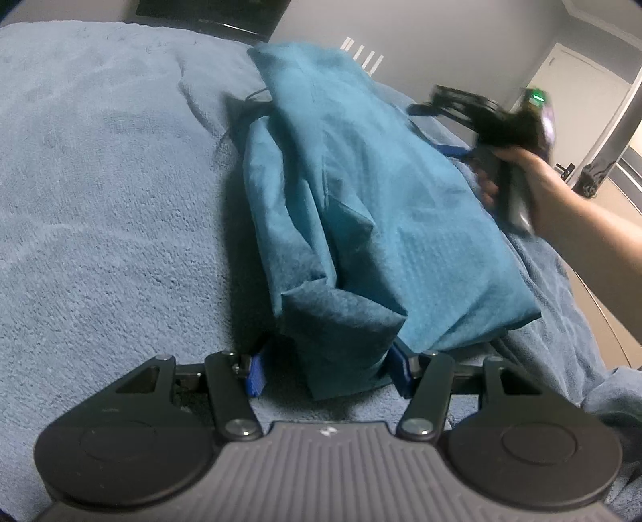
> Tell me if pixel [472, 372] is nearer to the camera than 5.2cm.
No
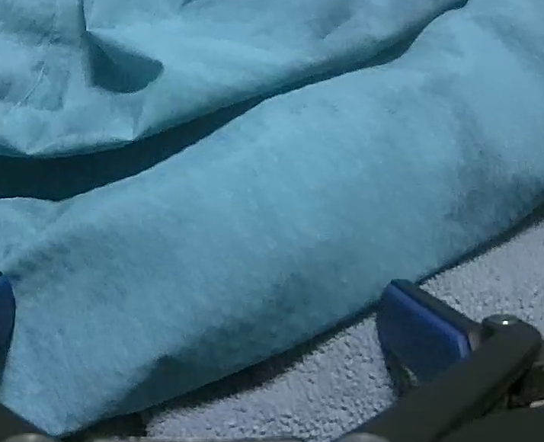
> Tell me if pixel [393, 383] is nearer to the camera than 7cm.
No
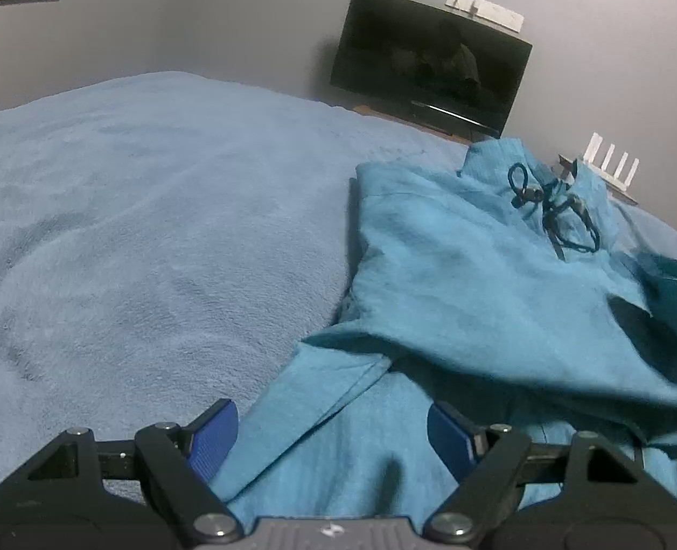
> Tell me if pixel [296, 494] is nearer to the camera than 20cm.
Yes
